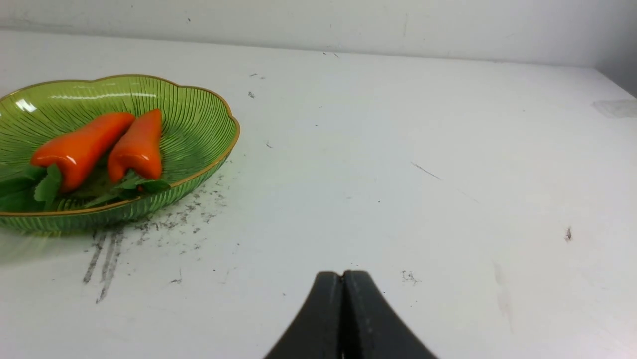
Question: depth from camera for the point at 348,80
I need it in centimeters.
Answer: 63.1

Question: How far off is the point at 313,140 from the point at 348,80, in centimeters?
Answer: 18.2

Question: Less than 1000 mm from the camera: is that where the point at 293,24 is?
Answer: Yep.

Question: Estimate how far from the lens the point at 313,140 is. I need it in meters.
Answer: 0.485

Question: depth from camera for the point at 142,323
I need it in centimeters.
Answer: 27.9

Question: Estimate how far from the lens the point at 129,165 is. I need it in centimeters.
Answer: 36.2

